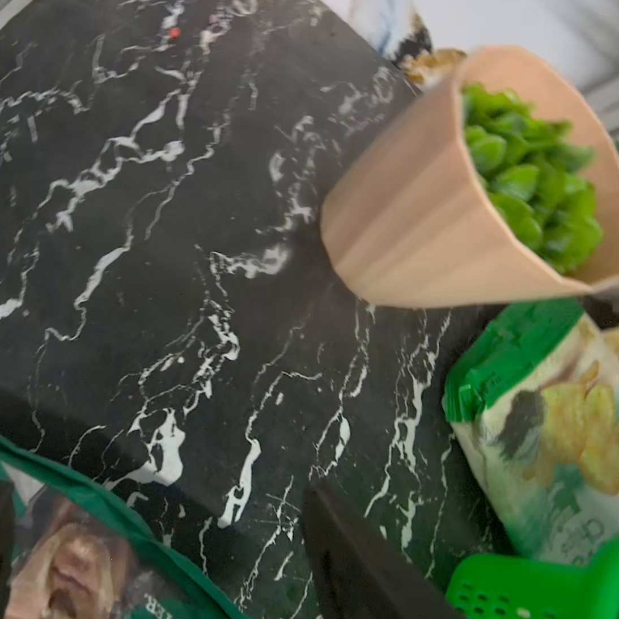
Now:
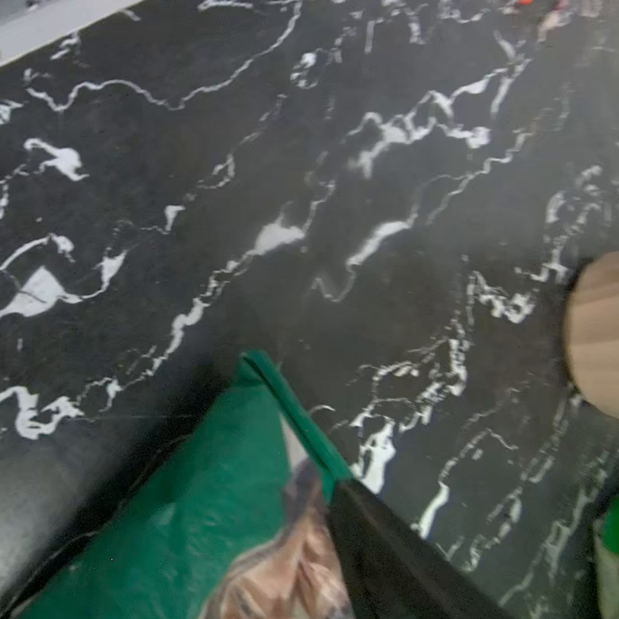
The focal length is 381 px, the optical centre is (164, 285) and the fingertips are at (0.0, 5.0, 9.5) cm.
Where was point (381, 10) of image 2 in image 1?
[37, 105]
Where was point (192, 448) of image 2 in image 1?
out of view
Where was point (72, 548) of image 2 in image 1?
out of view
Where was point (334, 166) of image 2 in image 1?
[33, 237]
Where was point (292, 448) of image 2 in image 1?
[23, 485]
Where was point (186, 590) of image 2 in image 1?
out of view
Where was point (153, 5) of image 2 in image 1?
out of view
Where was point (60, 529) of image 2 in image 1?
out of view
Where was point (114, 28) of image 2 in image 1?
out of view
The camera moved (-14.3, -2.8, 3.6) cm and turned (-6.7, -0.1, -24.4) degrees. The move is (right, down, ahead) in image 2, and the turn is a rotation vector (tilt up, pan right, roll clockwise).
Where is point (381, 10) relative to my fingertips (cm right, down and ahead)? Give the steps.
Match in image 1: (37, 105)
Lens distortion: small
Without the rotation = (37, 105) rotated by (6.7, 0.1, 24.4) degrees = (130, 8)
Disparity in x = 130 − 381 = -251 px
Pixels from centre = 130 − 164 = -34 px
Depth = (focal length × move right − pixels from centre × move ahead) ÷ disparity = (381 × (-14.3) − (-34) × 3.6) ÷ (-251) = (-5448.3 − (-122.4)) ÷ (-251) = -5325.9 ÷ (-251) = 21.2 cm
Right of the camera ≈ 12.1 cm
Down from the camera ≈ -14.4 cm
From the fingertips = (right, down, depth) − fingertips = (12.1, -14.4, 21.2) − (0.0, 5.0, 9.5) = (12.1, -19.4, 11.7) cm
Between the fingers? no
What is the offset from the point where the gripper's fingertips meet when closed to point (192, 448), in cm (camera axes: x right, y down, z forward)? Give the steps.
Match in image 1: out of view, so can't triangulate
Estimated depth ≈ 14.5 cm
Right of the camera ≈ 1.1 cm
Down from the camera ≈ 5.8 cm
From the fingertips = (right, down, depth) − fingertips = (1.1, 5.8, 14.5) − (0.0, 5.0, 9.5) = (1.1, 0.8, 5.0) cm
Between the fingers? no
